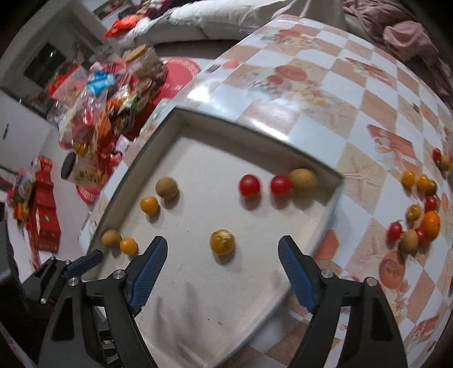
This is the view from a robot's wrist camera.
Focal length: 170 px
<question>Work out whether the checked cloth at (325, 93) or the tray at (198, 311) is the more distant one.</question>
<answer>The checked cloth.</answer>
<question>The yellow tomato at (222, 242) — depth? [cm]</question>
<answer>14.7 cm.</answer>
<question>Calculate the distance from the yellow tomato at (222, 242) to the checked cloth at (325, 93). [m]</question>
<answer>0.232 m.</answer>
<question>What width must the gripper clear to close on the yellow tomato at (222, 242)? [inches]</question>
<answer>0.9 in.</answer>
